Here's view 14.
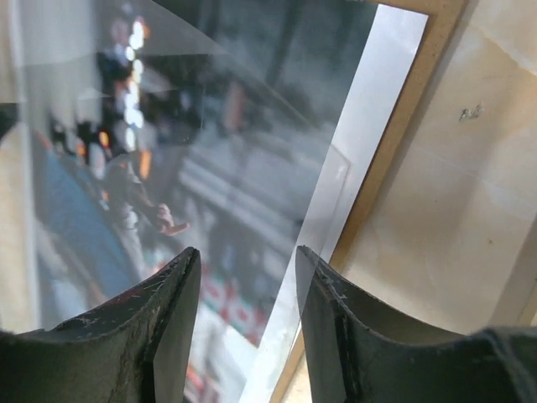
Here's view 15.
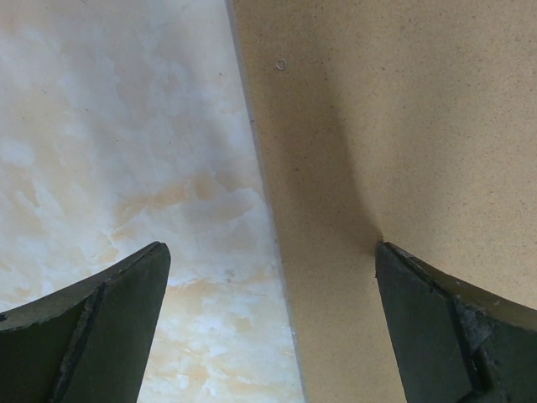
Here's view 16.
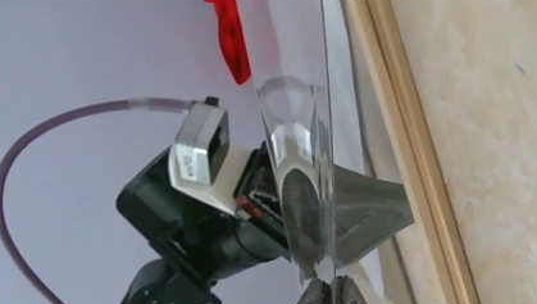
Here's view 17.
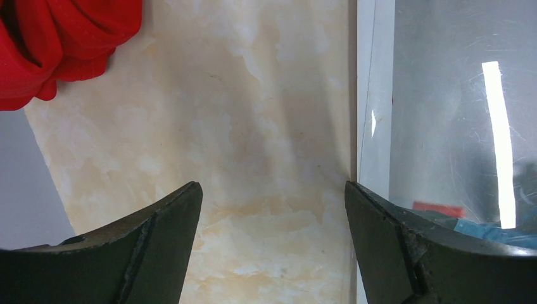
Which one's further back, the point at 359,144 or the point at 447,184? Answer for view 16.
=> The point at 359,144
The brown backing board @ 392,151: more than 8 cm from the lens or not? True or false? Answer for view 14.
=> True
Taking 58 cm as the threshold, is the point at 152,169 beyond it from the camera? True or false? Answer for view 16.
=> False
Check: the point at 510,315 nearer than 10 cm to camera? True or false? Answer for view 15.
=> True
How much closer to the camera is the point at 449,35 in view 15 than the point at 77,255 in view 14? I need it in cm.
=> 19.1 cm
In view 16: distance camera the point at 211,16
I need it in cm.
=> Approximately 86.6 cm
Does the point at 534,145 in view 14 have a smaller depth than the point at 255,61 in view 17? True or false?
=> True
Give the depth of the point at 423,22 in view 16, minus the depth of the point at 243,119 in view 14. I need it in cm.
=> 15.9 cm
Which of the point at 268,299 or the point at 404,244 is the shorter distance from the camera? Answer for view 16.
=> The point at 404,244
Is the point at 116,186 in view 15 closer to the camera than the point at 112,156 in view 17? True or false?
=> True
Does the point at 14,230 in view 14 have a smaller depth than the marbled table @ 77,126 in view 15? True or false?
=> False
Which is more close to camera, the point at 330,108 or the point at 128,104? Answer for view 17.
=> The point at 330,108
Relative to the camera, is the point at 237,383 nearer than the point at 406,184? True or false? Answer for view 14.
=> False
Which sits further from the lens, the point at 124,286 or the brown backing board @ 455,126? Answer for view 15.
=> The brown backing board @ 455,126
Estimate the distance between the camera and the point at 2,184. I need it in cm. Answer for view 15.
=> Approximately 16.9 cm
